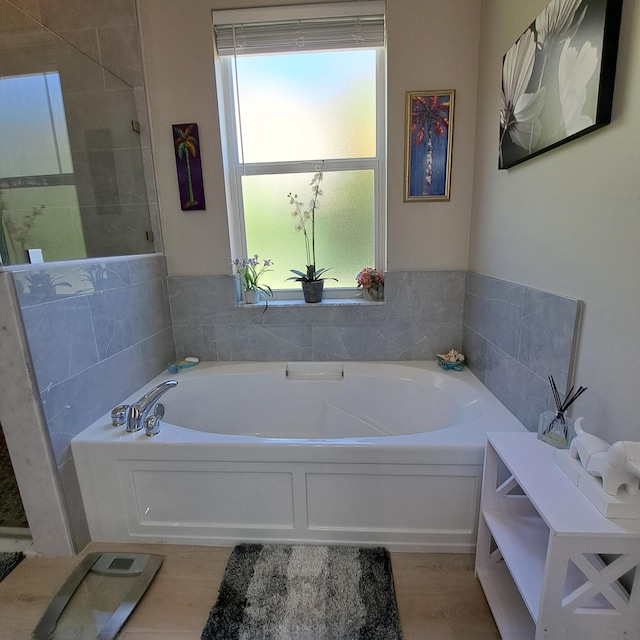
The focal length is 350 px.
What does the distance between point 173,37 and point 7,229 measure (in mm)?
1354

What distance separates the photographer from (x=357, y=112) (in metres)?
2.14

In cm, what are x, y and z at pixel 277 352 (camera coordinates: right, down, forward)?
(-27, 21, 229)

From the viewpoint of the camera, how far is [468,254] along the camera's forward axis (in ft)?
6.88

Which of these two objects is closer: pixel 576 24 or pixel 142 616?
pixel 576 24

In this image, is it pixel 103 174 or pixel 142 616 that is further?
pixel 103 174

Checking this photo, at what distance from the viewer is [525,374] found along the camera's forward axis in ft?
4.68

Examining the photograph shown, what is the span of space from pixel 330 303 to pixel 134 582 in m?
1.59

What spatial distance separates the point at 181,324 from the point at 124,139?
3.71 ft

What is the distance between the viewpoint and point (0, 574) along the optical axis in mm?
1386

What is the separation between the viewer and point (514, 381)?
152cm

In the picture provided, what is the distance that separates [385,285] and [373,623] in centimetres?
158

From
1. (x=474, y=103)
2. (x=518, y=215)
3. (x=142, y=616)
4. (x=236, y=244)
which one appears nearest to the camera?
(x=142, y=616)

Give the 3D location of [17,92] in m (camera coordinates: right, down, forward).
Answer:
(-1.56, -1.17, 1.82)

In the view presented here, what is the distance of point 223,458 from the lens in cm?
141

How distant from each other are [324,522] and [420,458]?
488 millimetres

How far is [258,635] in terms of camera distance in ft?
3.74

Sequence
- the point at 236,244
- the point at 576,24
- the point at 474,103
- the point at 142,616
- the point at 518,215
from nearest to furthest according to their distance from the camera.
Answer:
1. the point at 576,24
2. the point at 142,616
3. the point at 518,215
4. the point at 474,103
5. the point at 236,244

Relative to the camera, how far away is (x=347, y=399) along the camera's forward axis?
6.91 ft

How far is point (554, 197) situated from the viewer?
4.00 feet

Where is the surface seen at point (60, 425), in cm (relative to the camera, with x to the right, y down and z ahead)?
(-104, 42, 142)

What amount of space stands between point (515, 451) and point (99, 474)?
62.5 inches

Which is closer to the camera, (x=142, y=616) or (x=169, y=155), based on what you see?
(x=142, y=616)
